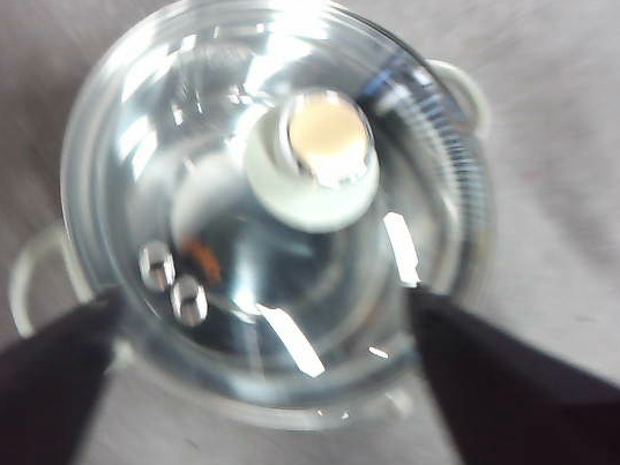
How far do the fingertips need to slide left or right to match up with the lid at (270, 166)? right: 0.3 centimeters
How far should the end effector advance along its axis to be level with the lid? 12.5 centimeters
